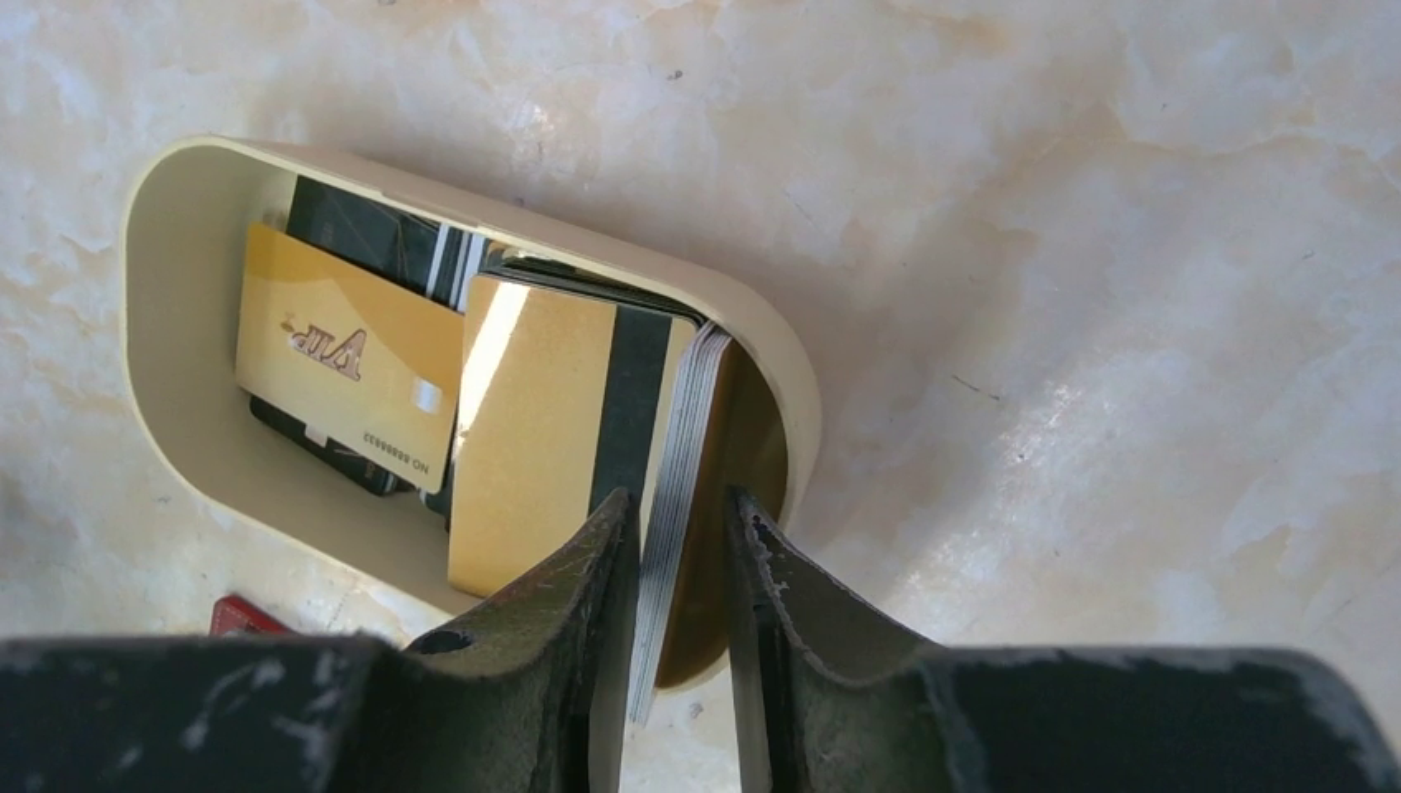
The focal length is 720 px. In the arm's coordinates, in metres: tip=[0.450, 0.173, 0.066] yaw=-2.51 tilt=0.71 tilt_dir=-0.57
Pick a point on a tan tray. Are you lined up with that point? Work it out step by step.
Tan tray: pixel (166, 331)
Going straight down, the gripper lands at: (682, 500)
Gap right in the picture: about -0.160 m
Gap up in the picture: about 0.028 m
Picture right, in the arm's axes = (cos(yaw), sin(yaw)) = (cos(-2.51), sin(-2.51)) = (-0.807, -0.590)
Picture up, in the arm's axes = (-sin(yaw), cos(yaw)) = (0.590, -0.807)
Move = gap right * picture right + gap up * picture up = -0.160 * (-0.807, -0.590) + 0.028 * (0.590, -0.807) = (0.146, 0.072) m
Target = tip + move = (0.450, 0.173) + (0.146, 0.072) = (0.596, 0.245) m
Length of the move = sqrt(0.146^2 + 0.072^2) = 0.163 m
Lined up (within 0.02 m)? 0.163 >= 0.02, so no
